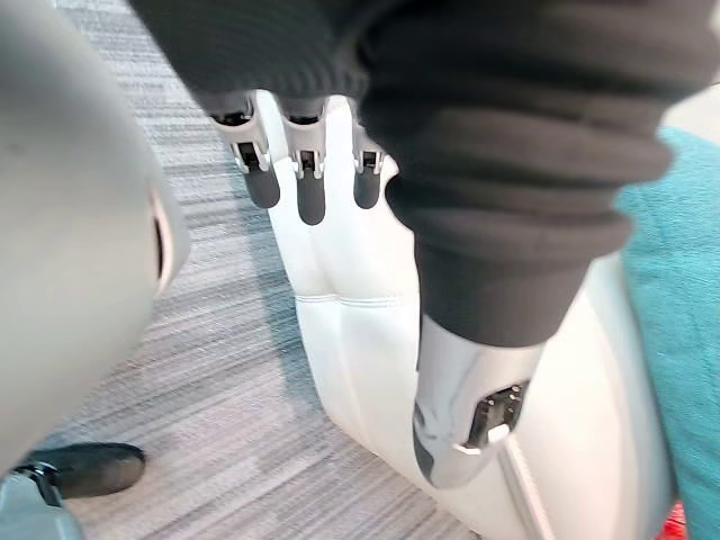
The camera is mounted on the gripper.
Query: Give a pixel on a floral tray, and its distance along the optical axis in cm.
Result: not in the image
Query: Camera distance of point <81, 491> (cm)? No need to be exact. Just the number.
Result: 45
